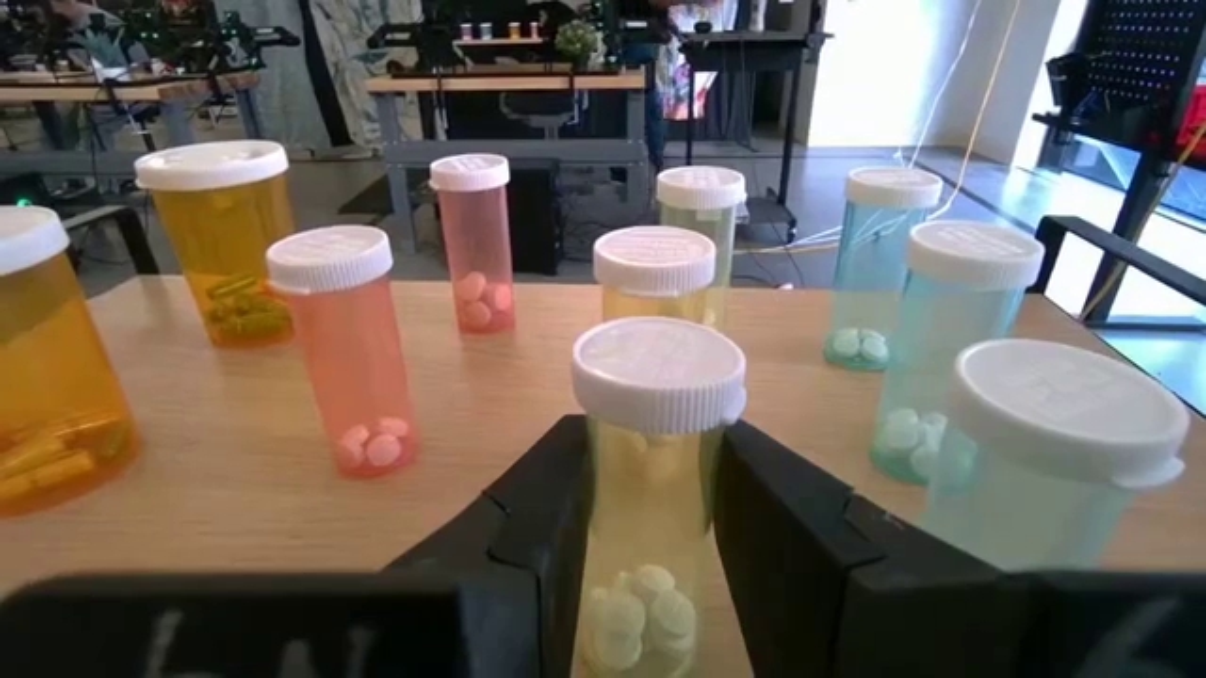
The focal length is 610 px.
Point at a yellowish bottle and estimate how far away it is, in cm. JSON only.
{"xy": [68, 439], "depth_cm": 15.5}
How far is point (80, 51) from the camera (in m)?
2.894
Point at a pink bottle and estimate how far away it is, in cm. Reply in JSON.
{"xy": [328, 262], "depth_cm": 13.2}
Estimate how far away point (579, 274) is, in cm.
276.6
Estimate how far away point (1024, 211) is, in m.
3.168
